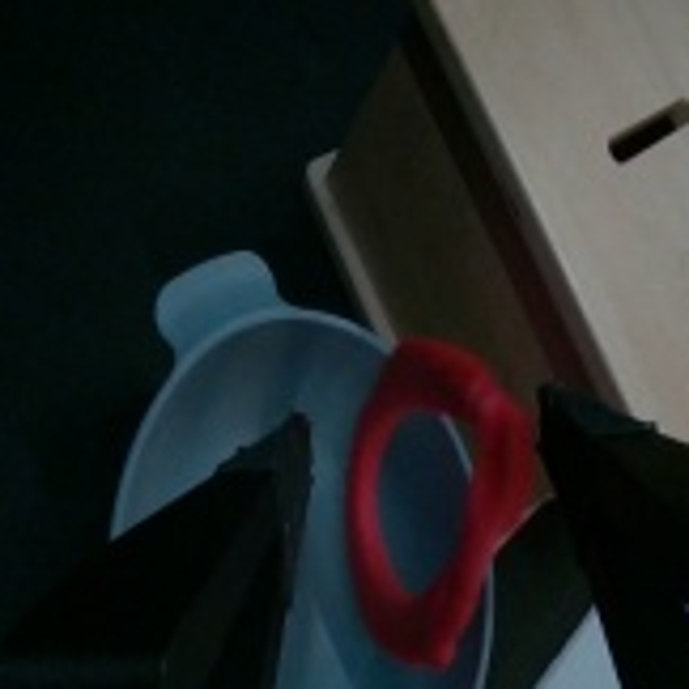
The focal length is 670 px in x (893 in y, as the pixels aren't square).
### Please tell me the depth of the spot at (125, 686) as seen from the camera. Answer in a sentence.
Looking through the camera, the spot at (125, 686) is about 3 inches away.

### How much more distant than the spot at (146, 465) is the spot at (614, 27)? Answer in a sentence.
Compared with the spot at (146, 465), the spot at (614, 27) is farther from the lens by 2 inches.

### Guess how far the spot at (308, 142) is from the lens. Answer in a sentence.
The estimated depth of the spot at (308, 142) from the camera is 13 inches.

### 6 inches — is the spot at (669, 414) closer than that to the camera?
No.

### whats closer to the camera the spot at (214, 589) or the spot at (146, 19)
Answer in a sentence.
When the spot at (214, 589) and the spot at (146, 19) are compared by distance to the camera, the closer is the spot at (214, 589).

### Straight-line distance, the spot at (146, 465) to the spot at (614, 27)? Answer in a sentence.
The distance of the spot at (146, 465) from the spot at (614, 27) is about 8 inches.

